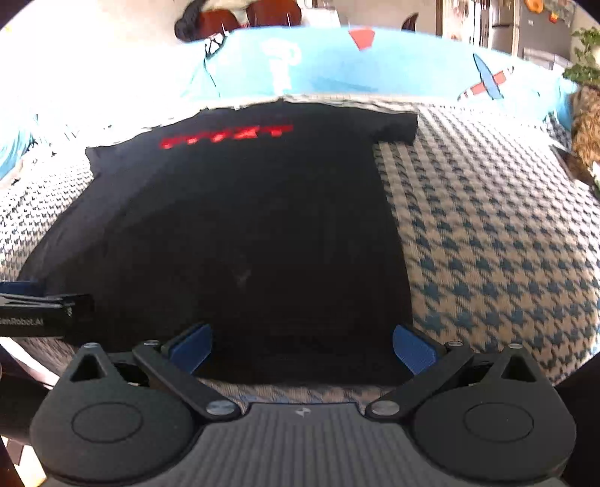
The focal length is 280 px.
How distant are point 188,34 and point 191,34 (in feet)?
0.071

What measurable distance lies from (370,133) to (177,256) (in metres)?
0.279

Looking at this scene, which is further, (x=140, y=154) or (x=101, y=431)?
(x=140, y=154)

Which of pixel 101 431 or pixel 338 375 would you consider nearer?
pixel 101 431

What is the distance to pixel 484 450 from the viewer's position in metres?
0.036

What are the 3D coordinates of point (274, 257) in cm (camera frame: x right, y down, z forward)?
(-2.0, -0.2, 19.8)

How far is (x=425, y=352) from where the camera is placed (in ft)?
0.308

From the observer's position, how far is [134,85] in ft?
1.595

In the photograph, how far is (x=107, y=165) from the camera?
14.37 inches

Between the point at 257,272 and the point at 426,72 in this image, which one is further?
the point at 426,72

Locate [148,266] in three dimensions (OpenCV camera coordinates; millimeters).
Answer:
(-124, 4, 201)

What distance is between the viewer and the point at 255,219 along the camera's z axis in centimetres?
22.8

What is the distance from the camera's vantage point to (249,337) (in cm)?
15.4

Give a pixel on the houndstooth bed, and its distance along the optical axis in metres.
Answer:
(488,244), 0.196 metres

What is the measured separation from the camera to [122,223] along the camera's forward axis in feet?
0.804

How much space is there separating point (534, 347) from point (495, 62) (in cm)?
64.7

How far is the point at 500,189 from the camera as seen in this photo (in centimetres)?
25.1

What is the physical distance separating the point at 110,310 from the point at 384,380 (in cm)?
19.3
